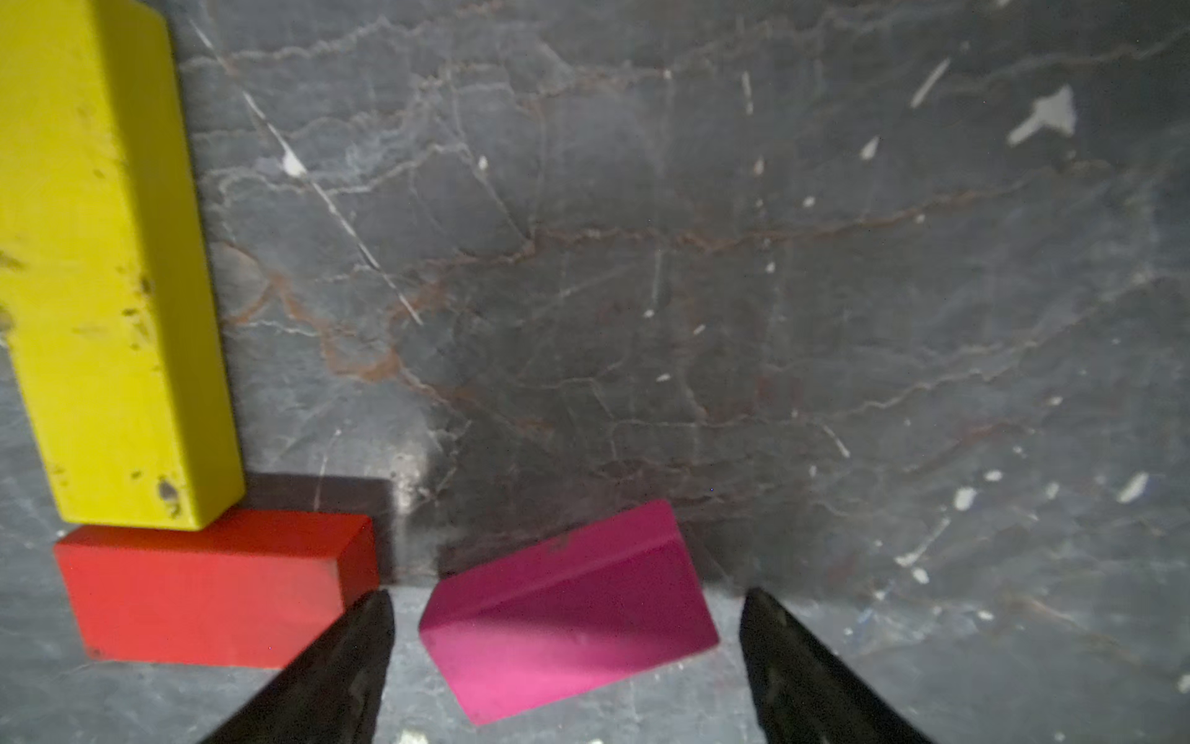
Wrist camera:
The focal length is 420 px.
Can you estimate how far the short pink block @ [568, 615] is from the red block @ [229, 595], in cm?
7.0 centimeters
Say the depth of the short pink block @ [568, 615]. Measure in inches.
3.4 inches
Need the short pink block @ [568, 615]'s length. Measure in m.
0.057 meters
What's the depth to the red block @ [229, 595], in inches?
3.4 inches
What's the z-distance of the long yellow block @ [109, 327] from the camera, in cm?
7.1 centimeters
